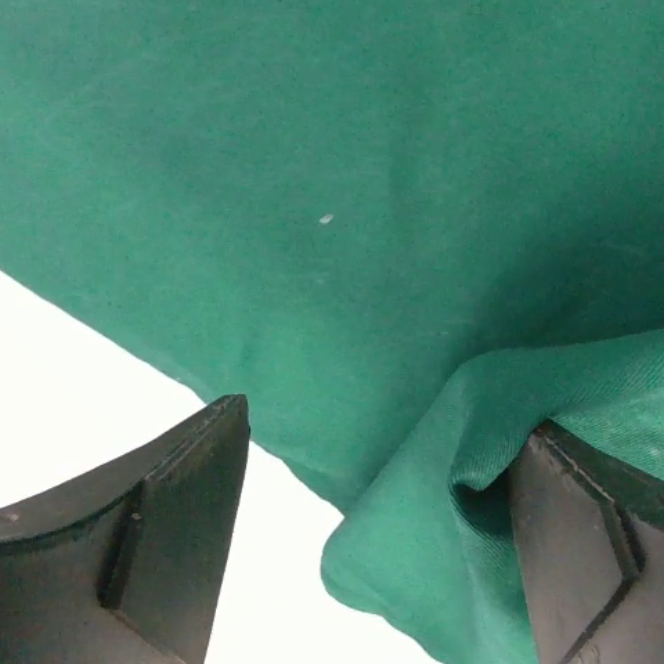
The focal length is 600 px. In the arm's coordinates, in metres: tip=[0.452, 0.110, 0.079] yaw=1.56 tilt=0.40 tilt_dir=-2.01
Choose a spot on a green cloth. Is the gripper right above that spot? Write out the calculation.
Green cloth: pixel (440, 220)
Spot straight below the gripper: (440, 277)
Offset right in the picture ~ -0.001 m
Offset up in the picture ~ 0.020 m
Picture right, in the arm's axes = (cos(yaw), sin(yaw)) = (cos(1.56), sin(1.56)) = (0.011, 1.000)
Picture up, in the arm's axes = (-sin(yaw), cos(yaw)) = (-1.000, 0.011)
Move = offset right * picture right + offset up * picture up = -0.001 * (0.011, 1.000) + 0.020 * (-1.000, 0.011) = (-0.020, -0.001) m
Target = tip + move = (0.452, 0.110) + (-0.020, -0.001) = (0.432, 0.109) m
Distance to move = sqrt((-0.020)**2 + (-0.001)**2) = 0.02002 m
Lined up (within 0.02 m)? 0.02002 >= 0.02, so no
